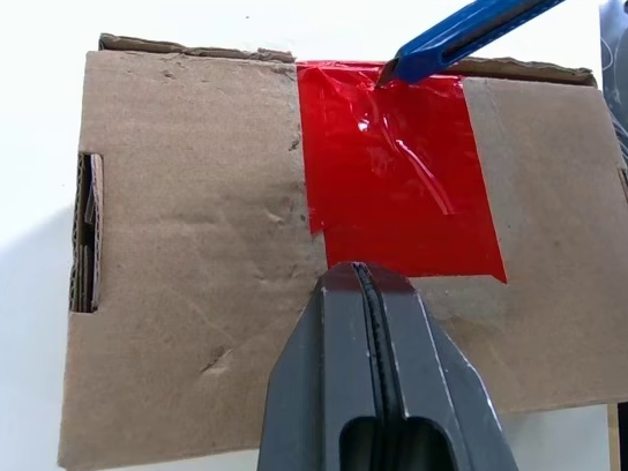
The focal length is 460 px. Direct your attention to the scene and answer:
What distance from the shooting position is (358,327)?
6.7 centimetres

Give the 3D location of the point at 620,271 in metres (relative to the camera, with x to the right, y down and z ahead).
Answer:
(0.085, 0.010, 0.122)

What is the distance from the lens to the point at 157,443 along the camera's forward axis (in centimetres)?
8.4

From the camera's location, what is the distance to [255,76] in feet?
0.392

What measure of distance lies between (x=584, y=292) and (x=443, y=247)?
41 millimetres

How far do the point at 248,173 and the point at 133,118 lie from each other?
3.2 centimetres

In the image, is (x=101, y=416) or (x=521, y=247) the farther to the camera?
(x=521, y=247)

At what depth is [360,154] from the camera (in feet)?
0.386

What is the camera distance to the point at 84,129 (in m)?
0.108

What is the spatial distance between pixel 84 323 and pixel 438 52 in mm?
105

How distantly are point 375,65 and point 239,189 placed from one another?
0.184 ft

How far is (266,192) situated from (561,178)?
8.6 centimetres

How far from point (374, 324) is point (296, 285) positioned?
0.039 metres

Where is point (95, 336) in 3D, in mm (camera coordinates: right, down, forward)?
(-43, 20, 89)

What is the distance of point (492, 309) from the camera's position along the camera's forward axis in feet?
0.363

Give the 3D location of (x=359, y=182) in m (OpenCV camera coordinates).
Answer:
(0.011, -0.013, 0.115)

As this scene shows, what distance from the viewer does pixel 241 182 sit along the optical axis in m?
0.110

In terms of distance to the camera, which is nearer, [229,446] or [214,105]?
[229,446]

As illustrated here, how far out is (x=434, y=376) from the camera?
0.198 feet

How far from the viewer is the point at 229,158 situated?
11.3 cm

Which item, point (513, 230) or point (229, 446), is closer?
point (229, 446)
